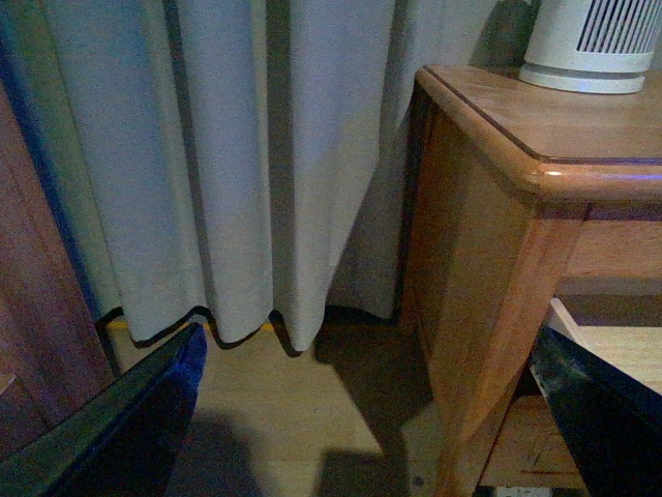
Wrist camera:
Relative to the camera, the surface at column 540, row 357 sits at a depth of 99 millimeters.
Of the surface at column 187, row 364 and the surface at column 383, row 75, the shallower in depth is the surface at column 187, row 364.
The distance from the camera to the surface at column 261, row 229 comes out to 680 millimeters.
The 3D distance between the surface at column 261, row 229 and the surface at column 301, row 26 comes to 311 millimeters.
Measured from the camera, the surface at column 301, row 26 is 485 millimeters away.
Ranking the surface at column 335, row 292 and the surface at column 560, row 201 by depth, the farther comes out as the surface at column 335, row 292.
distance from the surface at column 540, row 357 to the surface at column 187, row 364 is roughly 82 millimeters
